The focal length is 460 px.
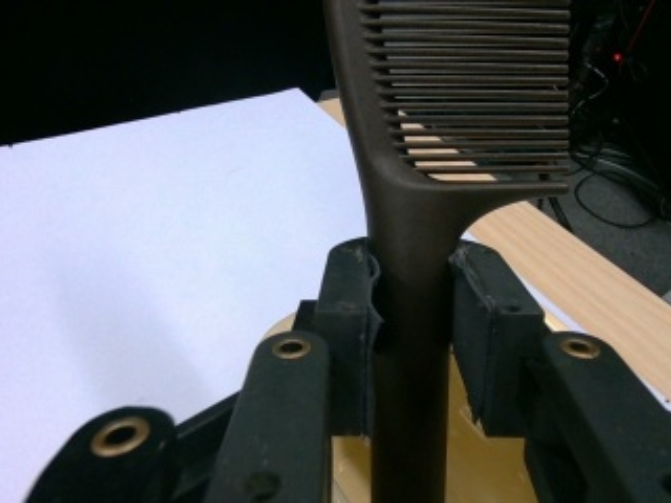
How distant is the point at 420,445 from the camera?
97 mm

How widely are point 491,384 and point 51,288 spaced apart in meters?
0.269

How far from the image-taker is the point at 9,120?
2.139ft

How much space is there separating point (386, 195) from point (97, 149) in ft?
1.117

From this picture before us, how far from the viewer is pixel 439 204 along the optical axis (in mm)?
88

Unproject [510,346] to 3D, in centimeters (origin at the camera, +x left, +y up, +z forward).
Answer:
(-2.8, -1.5, 7.1)

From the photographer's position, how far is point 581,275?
32.1 centimetres

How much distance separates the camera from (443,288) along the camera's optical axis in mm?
92

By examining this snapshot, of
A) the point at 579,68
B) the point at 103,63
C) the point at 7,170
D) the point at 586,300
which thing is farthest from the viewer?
the point at 579,68

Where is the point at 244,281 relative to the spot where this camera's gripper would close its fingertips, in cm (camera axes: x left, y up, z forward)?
(7.2, -1.2, 16.8)

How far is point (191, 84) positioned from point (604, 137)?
1.601 meters

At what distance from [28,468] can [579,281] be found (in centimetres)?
33.3

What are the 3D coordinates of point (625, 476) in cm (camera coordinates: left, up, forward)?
(-3.0, -2.3, 4.4)

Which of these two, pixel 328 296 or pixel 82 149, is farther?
pixel 82 149

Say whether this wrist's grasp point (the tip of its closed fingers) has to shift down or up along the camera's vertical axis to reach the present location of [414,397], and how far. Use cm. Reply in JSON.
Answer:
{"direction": "down", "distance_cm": 2.4}

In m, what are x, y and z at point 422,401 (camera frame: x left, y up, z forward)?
(-0.019, -0.032, 0.095)

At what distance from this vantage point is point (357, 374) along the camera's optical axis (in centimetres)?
7.4

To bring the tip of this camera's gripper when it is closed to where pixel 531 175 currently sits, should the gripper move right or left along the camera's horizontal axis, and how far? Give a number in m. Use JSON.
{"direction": "right", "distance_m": 0.022}

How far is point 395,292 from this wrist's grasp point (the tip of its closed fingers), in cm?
1.9

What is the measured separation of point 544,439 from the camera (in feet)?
0.214

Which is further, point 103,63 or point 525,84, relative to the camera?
point 103,63

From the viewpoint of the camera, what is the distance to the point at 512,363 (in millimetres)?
71

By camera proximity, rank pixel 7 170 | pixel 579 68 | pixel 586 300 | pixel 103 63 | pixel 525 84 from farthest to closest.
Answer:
pixel 579 68
pixel 103 63
pixel 7 170
pixel 586 300
pixel 525 84

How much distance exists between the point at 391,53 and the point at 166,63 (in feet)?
2.445

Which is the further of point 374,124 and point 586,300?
point 586,300

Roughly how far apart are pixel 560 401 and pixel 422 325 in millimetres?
37

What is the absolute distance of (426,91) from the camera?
90mm
